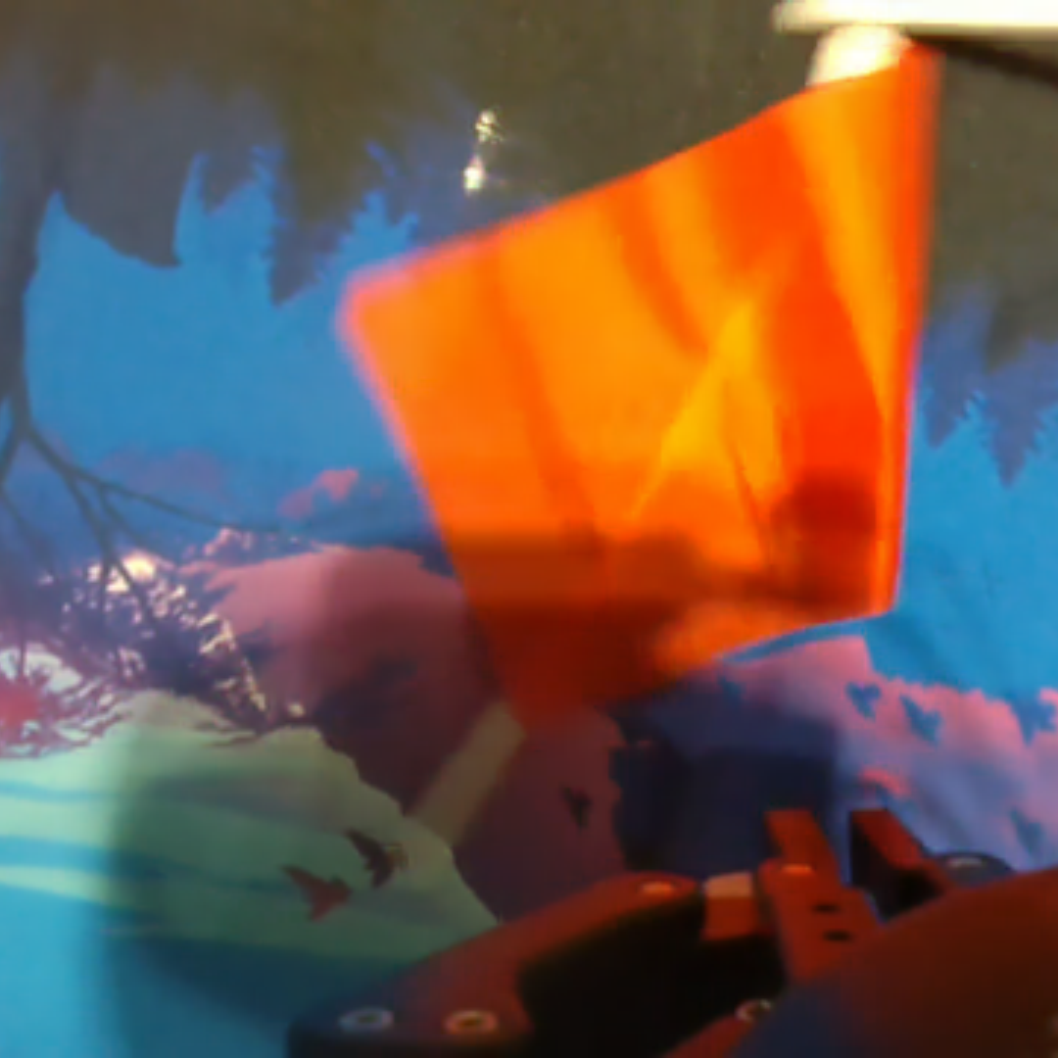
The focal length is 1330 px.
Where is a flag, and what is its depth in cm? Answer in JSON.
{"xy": [665, 383], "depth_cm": 38.3}
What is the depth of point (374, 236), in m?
0.369
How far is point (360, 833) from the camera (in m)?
0.393
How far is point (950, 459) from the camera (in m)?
0.395
